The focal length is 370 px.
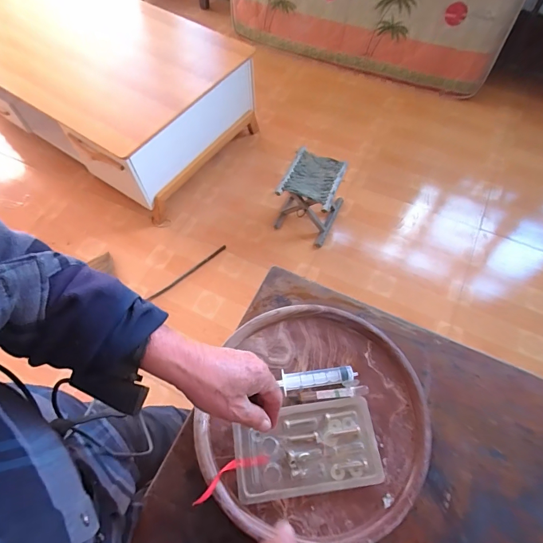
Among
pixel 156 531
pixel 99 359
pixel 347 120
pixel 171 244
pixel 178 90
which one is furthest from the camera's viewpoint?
pixel 347 120

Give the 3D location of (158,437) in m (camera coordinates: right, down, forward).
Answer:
(-0.221, 0.325, 0.721)

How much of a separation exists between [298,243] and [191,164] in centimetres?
56.8

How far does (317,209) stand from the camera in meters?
1.593

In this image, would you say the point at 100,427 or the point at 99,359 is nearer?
the point at 99,359

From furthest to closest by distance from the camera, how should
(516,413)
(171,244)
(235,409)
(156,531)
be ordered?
(171,244) → (516,413) → (156,531) → (235,409)

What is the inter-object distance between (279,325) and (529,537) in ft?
1.278

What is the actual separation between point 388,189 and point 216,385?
1608mm

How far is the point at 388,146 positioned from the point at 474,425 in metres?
1.561

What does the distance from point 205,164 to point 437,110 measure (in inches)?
47.83

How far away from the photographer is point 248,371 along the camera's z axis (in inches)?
15.28

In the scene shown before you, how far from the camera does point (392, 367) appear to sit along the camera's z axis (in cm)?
52.0

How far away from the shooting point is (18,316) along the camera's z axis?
0.979 ft

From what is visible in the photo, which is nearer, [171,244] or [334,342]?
[334,342]

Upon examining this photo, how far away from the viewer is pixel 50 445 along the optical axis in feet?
1.056

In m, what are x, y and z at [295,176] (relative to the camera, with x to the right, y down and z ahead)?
(0.094, -0.375, 1.463)

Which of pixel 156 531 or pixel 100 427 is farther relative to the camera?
pixel 100 427

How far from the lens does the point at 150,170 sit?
1.407 m

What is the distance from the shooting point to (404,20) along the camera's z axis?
1883mm

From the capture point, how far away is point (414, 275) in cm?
151.9

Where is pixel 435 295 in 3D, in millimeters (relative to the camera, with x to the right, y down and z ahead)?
(643, 93, 1448)

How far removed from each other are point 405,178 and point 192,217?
1.015 m

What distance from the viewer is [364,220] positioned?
1684 millimetres
